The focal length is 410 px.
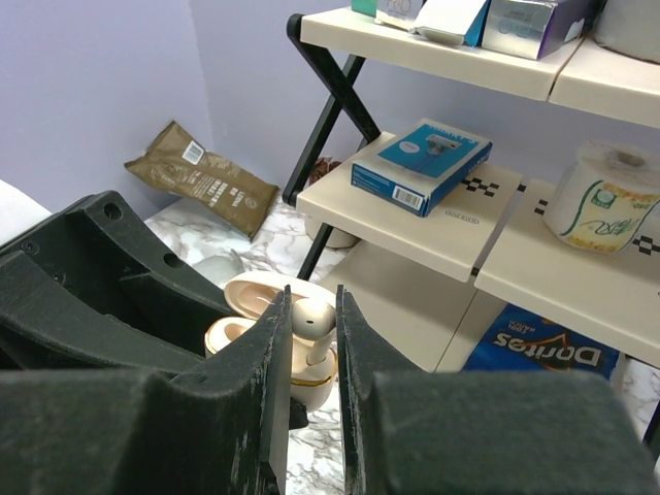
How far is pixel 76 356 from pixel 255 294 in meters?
0.065

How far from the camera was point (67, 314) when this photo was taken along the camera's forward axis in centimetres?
13.9

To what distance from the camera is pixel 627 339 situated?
0.368m

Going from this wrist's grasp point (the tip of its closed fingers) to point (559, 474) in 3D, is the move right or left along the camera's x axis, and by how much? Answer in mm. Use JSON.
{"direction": "right", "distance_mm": 23}

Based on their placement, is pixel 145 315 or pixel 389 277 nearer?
pixel 145 315

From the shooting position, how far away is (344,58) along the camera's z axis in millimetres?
678

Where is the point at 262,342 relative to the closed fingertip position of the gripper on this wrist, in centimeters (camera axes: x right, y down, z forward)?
(-1.1, 0.3, -5.1)

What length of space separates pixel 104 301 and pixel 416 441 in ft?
0.547

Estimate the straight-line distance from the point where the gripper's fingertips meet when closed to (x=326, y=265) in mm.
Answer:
598

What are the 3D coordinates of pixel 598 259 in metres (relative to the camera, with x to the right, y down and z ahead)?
(0.301, 0.011, 0.453)

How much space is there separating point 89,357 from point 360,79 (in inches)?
25.85

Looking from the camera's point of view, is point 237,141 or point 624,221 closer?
point 624,221

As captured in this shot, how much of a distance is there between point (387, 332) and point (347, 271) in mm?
141

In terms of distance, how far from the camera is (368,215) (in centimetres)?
48.9

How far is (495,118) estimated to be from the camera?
60.5 centimetres

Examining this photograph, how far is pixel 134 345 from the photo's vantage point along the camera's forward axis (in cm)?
14.6

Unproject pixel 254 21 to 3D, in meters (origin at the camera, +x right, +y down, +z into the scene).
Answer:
(-0.144, -0.418, 0.734)

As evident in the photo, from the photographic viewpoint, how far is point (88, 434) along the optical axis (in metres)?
0.031

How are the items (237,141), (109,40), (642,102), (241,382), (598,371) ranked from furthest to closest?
1. (237,141)
2. (109,40)
3. (598,371)
4. (642,102)
5. (241,382)

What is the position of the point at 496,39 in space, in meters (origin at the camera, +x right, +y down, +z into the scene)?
(0.131, -0.169, 0.322)

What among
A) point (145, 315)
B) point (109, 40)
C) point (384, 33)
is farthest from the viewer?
point (109, 40)

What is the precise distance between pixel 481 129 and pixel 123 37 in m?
0.625

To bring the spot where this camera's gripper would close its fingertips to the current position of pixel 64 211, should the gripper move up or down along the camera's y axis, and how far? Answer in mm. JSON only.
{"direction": "up", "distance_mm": 35}

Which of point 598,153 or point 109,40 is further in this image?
point 109,40

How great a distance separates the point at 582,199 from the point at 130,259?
452mm

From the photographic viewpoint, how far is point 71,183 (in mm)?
713

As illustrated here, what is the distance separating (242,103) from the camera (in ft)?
2.822
